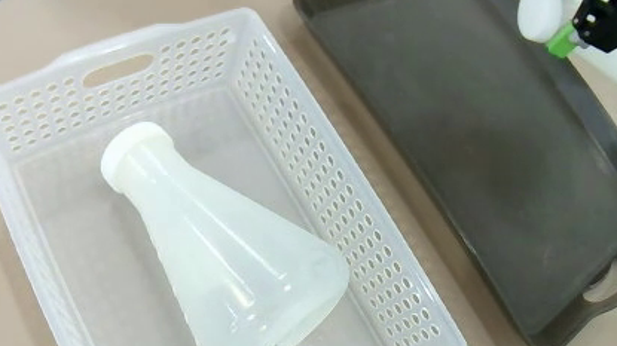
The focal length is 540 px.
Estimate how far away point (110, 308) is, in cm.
35.1
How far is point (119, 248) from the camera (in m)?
0.365
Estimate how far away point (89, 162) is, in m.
0.379
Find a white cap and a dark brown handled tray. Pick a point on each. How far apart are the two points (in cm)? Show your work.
White cap: at (137, 134), depth ≈ 33.7 cm
Dark brown handled tray: at (504, 134), depth ≈ 48.4 cm
Difference in the image plane ≈ 31.6 cm
Depth difference = 48.4 - 33.7 = 14.7 cm
Straight-line distance = sqrt(difference in the image plane^2 + depth difference^2) = sqrt(31.6^2 + 14.7^2) = 34.9 cm
